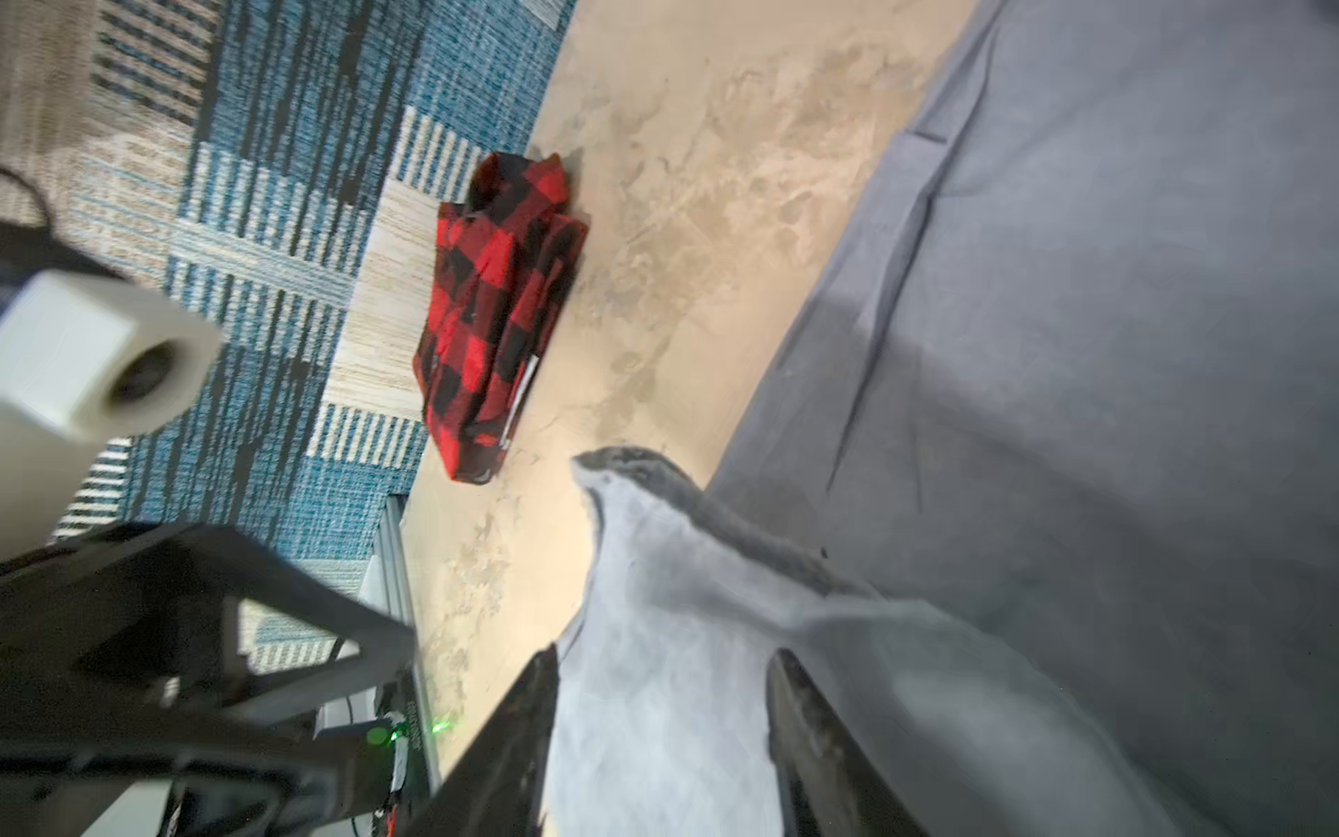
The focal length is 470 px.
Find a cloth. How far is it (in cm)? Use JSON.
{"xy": [509, 242], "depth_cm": 33.5}
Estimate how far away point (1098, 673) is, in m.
0.097
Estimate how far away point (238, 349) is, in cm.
49.4
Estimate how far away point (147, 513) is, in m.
0.509
